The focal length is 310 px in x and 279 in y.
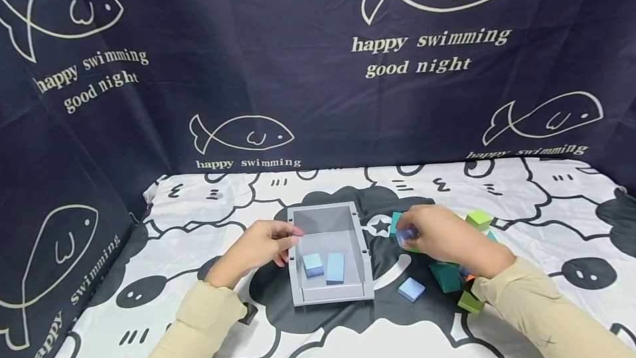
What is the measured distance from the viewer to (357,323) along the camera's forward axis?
0.458 metres

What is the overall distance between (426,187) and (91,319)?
0.681 metres

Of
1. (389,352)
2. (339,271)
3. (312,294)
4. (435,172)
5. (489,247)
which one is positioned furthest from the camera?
(435,172)

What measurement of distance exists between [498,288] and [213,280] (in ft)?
1.110

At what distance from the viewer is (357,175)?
0.741 metres

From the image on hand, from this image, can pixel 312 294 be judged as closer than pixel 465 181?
Yes

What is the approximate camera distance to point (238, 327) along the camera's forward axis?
1.512 feet

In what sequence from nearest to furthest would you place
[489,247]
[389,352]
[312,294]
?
[489,247]
[389,352]
[312,294]

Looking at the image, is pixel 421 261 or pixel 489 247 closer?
pixel 489 247

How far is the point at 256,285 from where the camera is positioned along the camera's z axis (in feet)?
1.706

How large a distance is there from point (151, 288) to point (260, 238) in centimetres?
25.3

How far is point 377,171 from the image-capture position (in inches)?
29.32

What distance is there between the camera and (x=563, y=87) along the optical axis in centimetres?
61.5

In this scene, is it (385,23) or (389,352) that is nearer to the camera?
(389,352)

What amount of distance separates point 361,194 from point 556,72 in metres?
0.431

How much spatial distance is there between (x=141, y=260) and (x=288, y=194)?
329 mm

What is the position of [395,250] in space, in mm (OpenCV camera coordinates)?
(138, 144, 561)

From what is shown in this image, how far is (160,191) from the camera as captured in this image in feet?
2.458

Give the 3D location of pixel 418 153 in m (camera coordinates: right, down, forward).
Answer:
(0.227, -0.063, 0.716)

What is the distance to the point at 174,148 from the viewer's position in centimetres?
74.0

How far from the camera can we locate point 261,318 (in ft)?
1.538

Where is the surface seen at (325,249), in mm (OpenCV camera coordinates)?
(14, 145, 568)

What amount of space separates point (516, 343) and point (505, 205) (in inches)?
11.84
